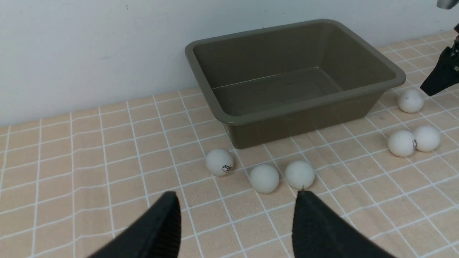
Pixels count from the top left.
The true width of the ball at (263, 173) is 4.0 cm.
